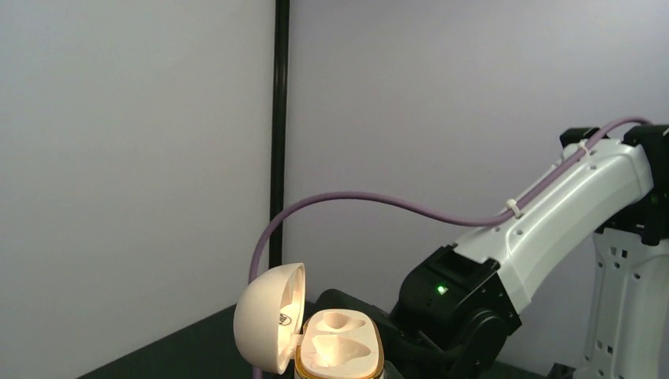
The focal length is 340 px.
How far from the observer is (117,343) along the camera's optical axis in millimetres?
668

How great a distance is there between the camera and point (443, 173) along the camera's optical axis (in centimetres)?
77.8

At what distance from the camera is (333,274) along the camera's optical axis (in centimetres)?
95.4

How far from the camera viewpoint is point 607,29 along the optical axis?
1.992 ft

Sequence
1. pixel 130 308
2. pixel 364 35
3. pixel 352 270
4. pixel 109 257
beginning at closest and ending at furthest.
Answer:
pixel 109 257 → pixel 130 308 → pixel 364 35 → pixel 352 270

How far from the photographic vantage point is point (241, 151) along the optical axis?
898mm

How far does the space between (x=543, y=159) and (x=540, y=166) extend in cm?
1.3

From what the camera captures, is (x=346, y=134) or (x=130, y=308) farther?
(x=346, y=134)

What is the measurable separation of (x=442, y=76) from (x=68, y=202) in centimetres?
76.2

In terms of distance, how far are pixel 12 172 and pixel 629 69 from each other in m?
1.017

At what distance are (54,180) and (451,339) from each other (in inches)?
24.95

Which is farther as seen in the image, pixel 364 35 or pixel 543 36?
pixel 364 35

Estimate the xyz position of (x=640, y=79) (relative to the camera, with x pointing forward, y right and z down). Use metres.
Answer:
(0.590, 0.527, -0.196)

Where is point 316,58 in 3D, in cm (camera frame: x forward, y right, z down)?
(92.2, -5.5, -36.0)

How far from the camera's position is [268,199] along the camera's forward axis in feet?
3.315

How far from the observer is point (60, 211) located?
1.841 ft

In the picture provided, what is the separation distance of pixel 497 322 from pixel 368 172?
2.148 feet

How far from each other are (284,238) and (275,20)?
24.39 inches

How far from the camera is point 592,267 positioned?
0.645 metres

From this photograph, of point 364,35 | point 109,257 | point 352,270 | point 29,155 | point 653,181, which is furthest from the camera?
point 352,270

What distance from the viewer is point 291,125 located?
38.73 inches

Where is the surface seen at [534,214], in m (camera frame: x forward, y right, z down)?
(0.276, 0.159, 0.018)

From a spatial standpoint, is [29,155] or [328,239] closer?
[29,155]
